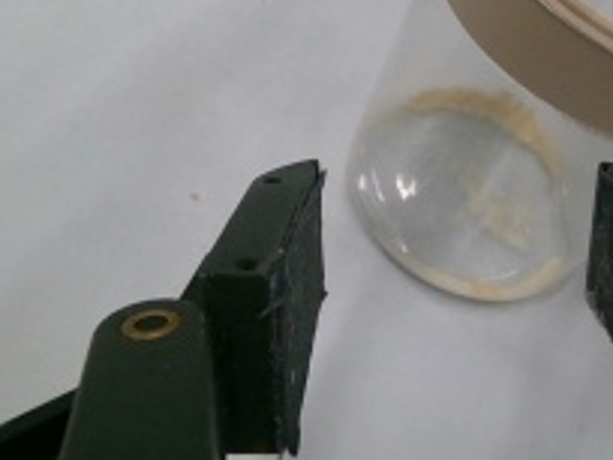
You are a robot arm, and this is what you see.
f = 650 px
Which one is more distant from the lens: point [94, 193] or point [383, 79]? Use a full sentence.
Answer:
Of point [94, 193] and point [383, 79], the one sitting further away is point [383, 79].
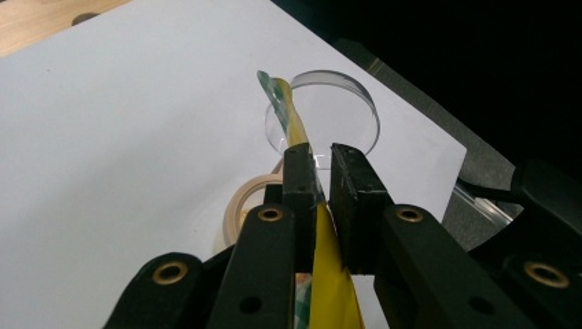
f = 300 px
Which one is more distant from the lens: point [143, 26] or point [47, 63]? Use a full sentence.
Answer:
Of point [143, 26] and point [47, 63], the one sitting further away is point [143, 26].
